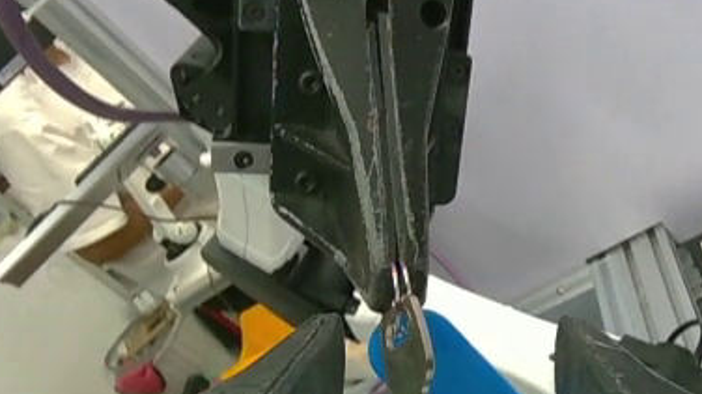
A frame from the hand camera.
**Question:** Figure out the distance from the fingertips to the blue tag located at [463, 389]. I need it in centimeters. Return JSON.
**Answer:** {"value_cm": 3.3}

